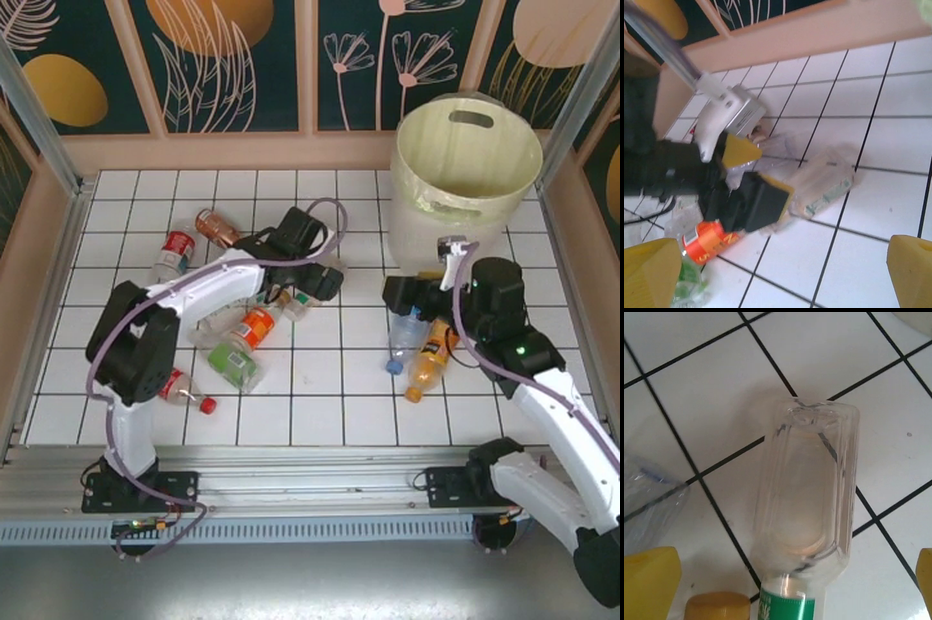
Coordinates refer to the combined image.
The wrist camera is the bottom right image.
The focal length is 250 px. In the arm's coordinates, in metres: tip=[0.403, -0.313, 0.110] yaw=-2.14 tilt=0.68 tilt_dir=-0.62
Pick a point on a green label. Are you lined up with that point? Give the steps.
Green label: at (786, 607)
Spot straight below the gripper: (791, 541)
Offset right in the picture ~ -0.004 m
Offset up in the picture ~ -0.032 m
Picture right, in the arm's axes = (cos(yaw), sin(yaw)) = (cos(-2.14), sin(-2.14)) = (-0.539, -0.842)
Picture up, in the arm's axes = (-sin(yaw), cos(yaw)) = (0.842, -0.539)
Move = offset right * picture right + offset up * picture up = -0.004 * (-0.539, -0.842) + (-0.032) * (0.842, -0.539) = (-0.025, 0.021) m
Goal = tip + move = (0.403, -0.313) + (-0.025, 0.021) = (0.378, -0.292) m
Length of the move = sqrt((-0.025)**2 + 0.021**2) = 0.033 m
Lined up (within 0.02 m)? 0.033 >= 0.02, so no
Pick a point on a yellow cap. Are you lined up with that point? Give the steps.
Yellow cap: at (717, 606)
Spot straight below the gripper: (791, 541)
Offset right in the picture ~ -0.044 m
Offset up in the picture ~ -0.034 m
Picture right, in the arm's axes = (cos(yaw), sin(yaw)) = (cos(-2.14), sin(-2.14)) = (-0.539, -0.842)
Picture up, in the arm's axes = (-sin(yaw), cos(yaw)) = (0.842, -0.539)
Move = offset right * picture right + offset up * picture up = -0.044 * (-0.539, -0.842) + (-0.034) * (0.842, -0.539) = (-0.005, 0.055) m
Goal = tip + move = (0.403, -0.313) + (-0.005, 0.055) = (0.398, -0.258) m
Length of the move = sqrt((-0.005)**2 + 0.055**2) = 0.055 m
Lined up (within 0.02 m)? 0.055 >= 0.02, so no
